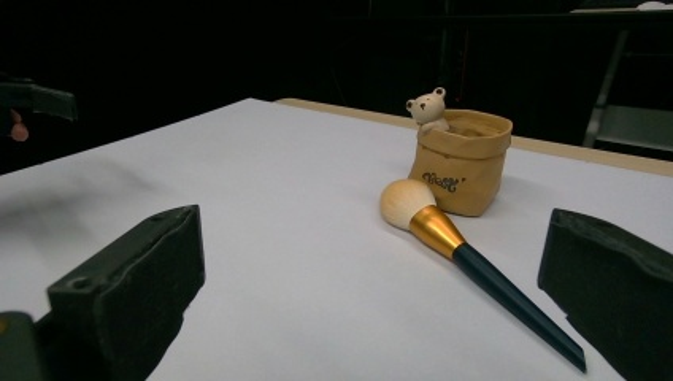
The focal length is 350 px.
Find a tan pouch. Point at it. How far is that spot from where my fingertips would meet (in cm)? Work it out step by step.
Where the fingertips would meet: at (363, 210), depth ≈ 11.2 cm
Tan pouch: at (464, 170), depth ≈ 28.5 cm
Ahead = object depth - fingertip depth = 28.5 - 11.2 = 17.3 cm
Right of the fingertips ≈ 9.7 cm
Down from the fingertips ≈ -2.3 cm
Straight-line distance = √(ahead² + right² + down²) = √(17.3² + 9.7² + (-2.3)²) = 20.0 cm
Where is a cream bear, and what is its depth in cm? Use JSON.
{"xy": [429, 107], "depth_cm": 28.4}
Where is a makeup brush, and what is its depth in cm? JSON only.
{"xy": [445, 238], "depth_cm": 25.6}
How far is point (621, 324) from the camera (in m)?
0.064
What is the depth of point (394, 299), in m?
0.224
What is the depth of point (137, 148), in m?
0.521
